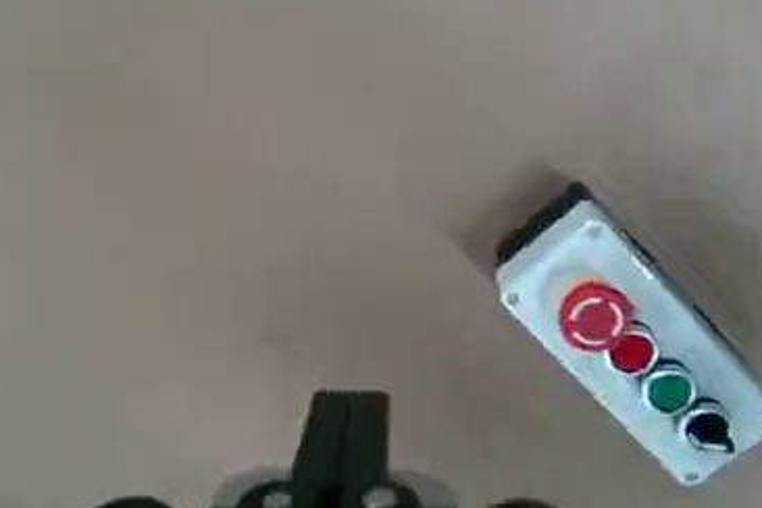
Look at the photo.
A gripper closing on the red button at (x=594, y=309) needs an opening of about 3.7 cm.
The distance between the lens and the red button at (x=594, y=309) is 41.8 cm.
